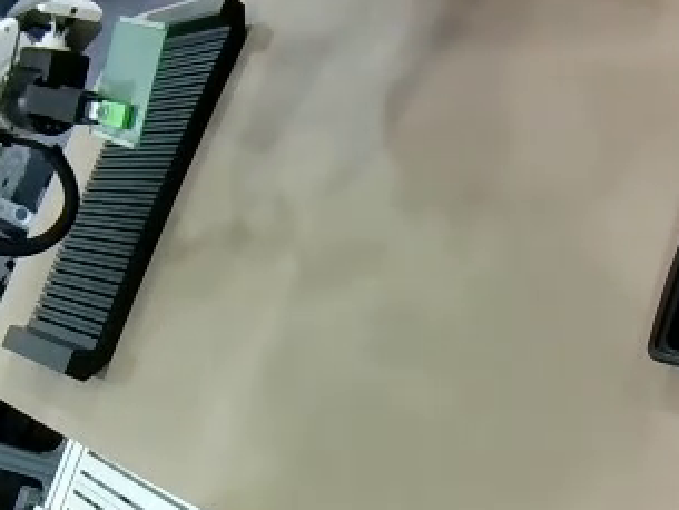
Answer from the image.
> what depth is the surface at 582,321 at
Answer in m.
Approximately 0.525m.
> what depth is the surface at 299,170 at
Answer in m.
Approximately 0.775m.
> what depth is the surface at 326,426 at
Answer in m.
Approximately 0.626m.
> what depth is the surface at 181,397 at
Answer in m.
Approximately 0.751m.
